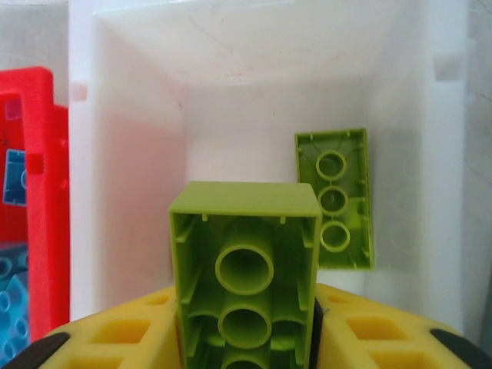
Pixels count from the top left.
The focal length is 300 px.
- Reading across the image the way English is read, which one comes later, the blue lego located at 16,177 or the lime green lego located at 244,238?
(A) the lime green lego (B) the blue lego
- (A) the lime green lego
- Trimming the image upward from its lower edge, which of the blue lego located at 16,177 or the lime green lego located at 244,238 is the first to be trimmed off?
(A) the lime green lego (B) the blue lego
- (A) the lime green lego
- Were the blue lego located at 16,177 exchanged with an item placed at the very middle of the picture, in which direction, left or right, would the blue lego located at 16,177 be carried?
(A) left (B) right
- (B) right
- Suppose you tipped the photo onto its side so its top edge faced right. Which of the lime green lego located at 244,238 or the blue lego located at 16,177 would sit nearer the right edge?
(A) the blue lego (B) the lime green lego
- (A) the blue lego
- A rangefinder aimed at the lime green lego located at 244,238 accidentally measured the blue lego located at 16,177 instead. Is the resulting reading for the lime green lego located at 244,238 too low or too high?
(A) too high (B) too low
- (A) too high
